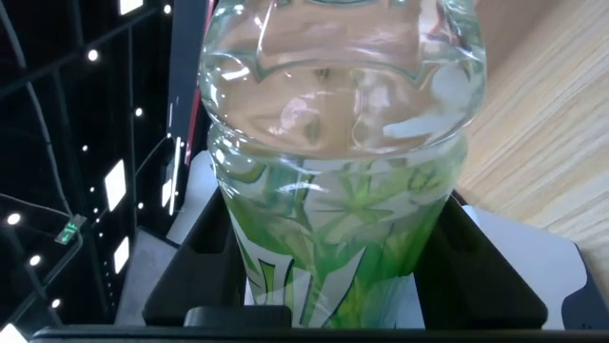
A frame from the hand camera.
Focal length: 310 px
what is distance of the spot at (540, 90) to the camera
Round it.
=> 0.24 m
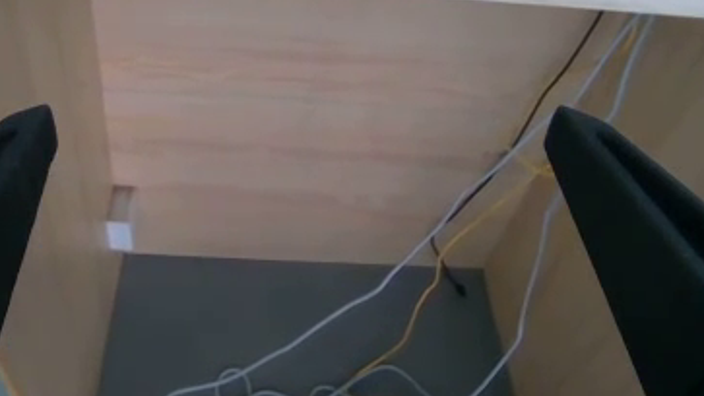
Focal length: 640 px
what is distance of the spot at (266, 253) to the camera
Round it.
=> 1.30 m
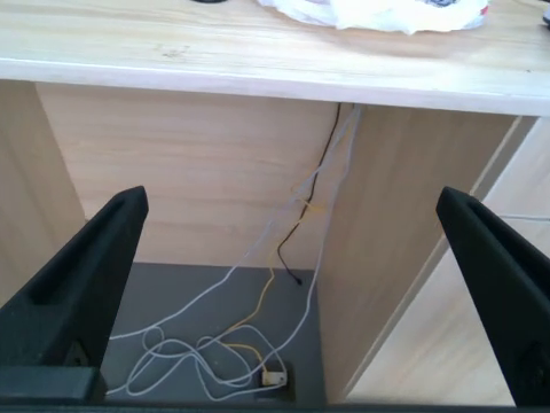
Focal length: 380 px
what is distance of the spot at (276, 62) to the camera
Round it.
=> 0.35 m
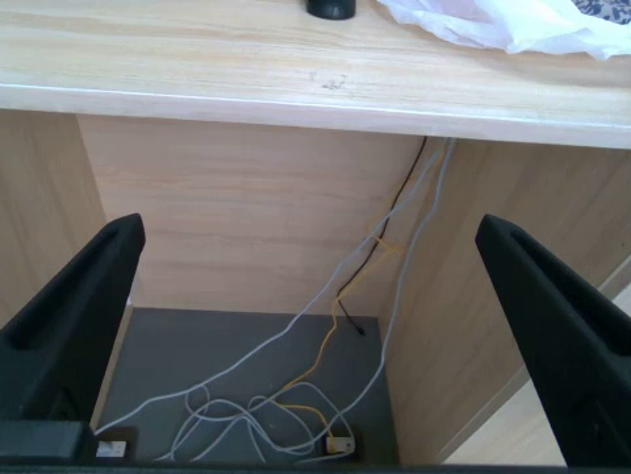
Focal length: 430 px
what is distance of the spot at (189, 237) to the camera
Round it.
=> 1.08 m
